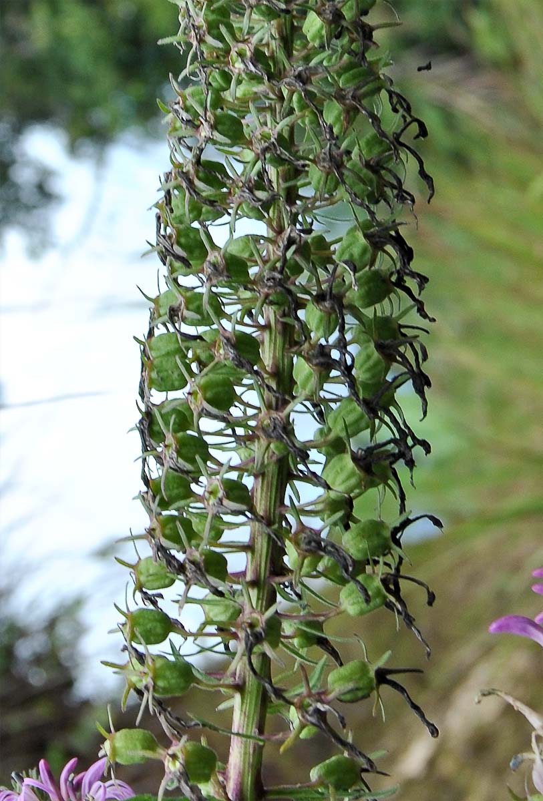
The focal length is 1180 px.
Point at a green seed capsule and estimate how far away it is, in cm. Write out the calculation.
Pixel: (165, 364)
Edges: (163, 334), (169, 391)
Apparent size = √((169 − 163)² + (391 − 334)²) = 57 px
True size ≈ 1.1 cm
Distance from the camera = focal length × true size ÷ apparent size = 1180 × 1.1 ÷ 57 = 22.8 cm
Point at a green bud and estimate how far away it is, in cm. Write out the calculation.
Pixel: (132, 746)
Edges: (103, 746), (163, 749)
Apparent size = √((163 − 103)² + (749 − 746)²) = 60 px
True size ≈ 1.2 cm
Distance from the camera = focal length × true size ÷ apparent size = 1180 × 1.2 ÷ 60 = 23.6 cm
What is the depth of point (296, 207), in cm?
23.2
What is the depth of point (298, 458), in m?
0.225
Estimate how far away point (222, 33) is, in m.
0.235
